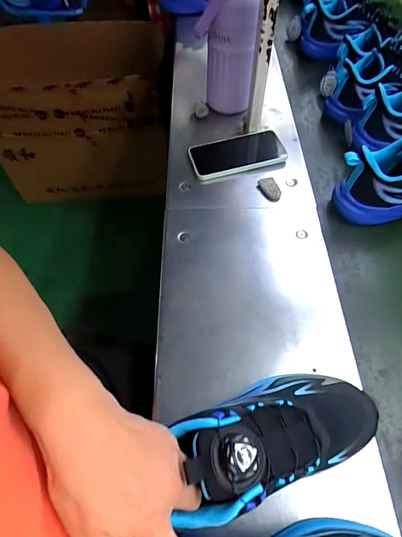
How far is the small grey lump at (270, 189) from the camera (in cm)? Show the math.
Edges: (261, 178), (277, 201)
Physical span across the line of sight ≈ 4.4 cm
Apparent span = √((277 - 261)² + (201 - 178)²) = 28 px
Focal length ≈ 340 px
Depth = focal length · physical span / apparent span = 340 · 4.4 / 28 = 53.4 cm
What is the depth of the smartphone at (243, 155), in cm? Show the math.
Edges: (192, 165), (282, 145)
Physical span across the line of sight ≈ 15.8 cm
Apparent span = √((282 - 192)² + (165 - 145)²) = 92 px
Depth = focal length · physical span / apparent span = 340 · 15.8 / 92 = 58.4 cm
